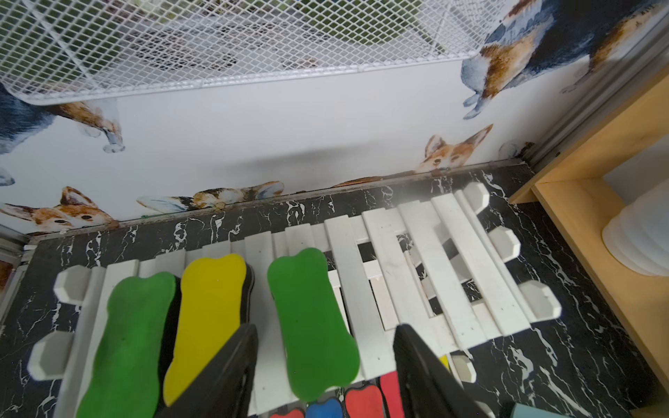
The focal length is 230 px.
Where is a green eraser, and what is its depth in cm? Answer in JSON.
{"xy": [321, 347], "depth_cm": 12.2}
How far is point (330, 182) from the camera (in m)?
0.540
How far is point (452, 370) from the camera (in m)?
0.245
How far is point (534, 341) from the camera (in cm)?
39.1
